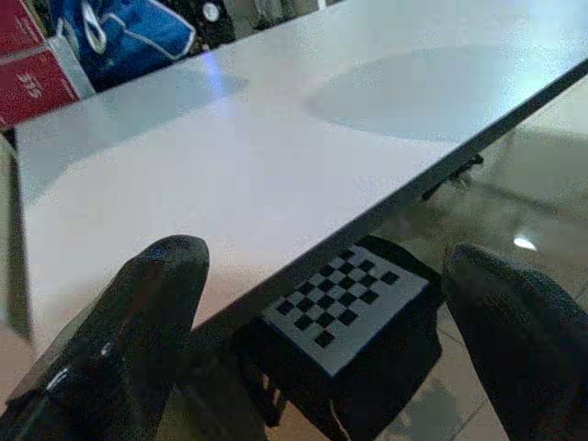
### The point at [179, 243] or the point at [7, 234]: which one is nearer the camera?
the point at [179, 243]

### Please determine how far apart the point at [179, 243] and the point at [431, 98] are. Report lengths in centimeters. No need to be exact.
approx. 28 cm

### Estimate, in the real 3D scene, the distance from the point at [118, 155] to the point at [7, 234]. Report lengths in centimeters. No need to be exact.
approx. 15 cm

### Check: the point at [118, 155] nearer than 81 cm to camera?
yes

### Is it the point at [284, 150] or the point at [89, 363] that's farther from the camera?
the point at [284, 150]

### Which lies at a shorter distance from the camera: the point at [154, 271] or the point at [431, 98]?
the point at [154, 271]

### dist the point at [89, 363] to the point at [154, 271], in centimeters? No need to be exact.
approx. 2 cm

